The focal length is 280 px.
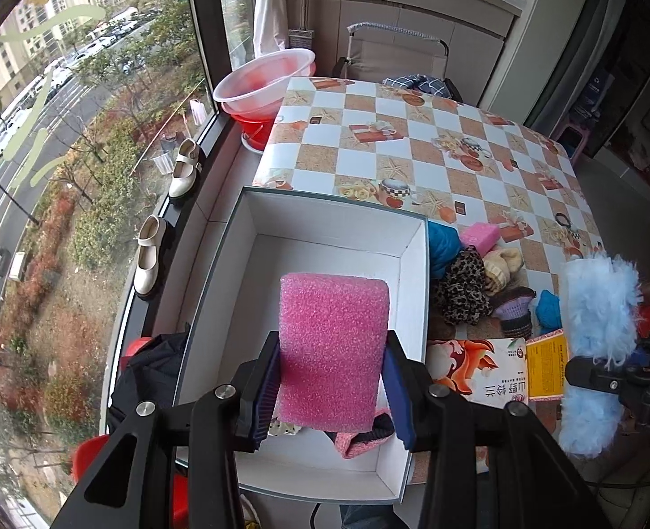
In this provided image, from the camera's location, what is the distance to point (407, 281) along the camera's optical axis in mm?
308

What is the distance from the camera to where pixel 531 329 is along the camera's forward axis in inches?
11.16

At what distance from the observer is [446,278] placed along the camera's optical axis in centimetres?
32.2

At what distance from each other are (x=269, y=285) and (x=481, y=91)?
1.647 metres

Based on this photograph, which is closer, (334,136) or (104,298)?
(334,136)

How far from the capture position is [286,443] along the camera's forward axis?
25.4 centimetres

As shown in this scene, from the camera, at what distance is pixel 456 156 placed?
18.03 inches

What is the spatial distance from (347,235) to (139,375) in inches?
17.99

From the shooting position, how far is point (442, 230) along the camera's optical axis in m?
0.323

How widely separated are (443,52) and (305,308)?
3.942ft

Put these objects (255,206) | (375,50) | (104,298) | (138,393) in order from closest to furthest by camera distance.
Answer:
1. (255,206)
2. (138,393)
3. (375,50)
4. (104,298)

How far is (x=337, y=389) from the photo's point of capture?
10.2 cm

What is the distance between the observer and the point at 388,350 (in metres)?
0.100

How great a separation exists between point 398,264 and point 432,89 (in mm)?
792

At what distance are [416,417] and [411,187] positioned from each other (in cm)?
40.4

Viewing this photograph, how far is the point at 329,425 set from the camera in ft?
0.342

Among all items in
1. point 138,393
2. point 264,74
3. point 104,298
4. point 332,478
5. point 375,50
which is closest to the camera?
point 332,478

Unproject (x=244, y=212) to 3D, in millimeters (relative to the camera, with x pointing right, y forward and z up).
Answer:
(-90, 296, 59)

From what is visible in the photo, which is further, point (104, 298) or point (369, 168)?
point (104, 298)

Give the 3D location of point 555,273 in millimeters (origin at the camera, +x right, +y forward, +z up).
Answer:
(410, 363, -13)

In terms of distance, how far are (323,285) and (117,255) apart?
4.967ft

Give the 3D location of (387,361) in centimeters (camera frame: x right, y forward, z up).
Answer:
(2.4, 9.9, -3.7)

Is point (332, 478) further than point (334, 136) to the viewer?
No
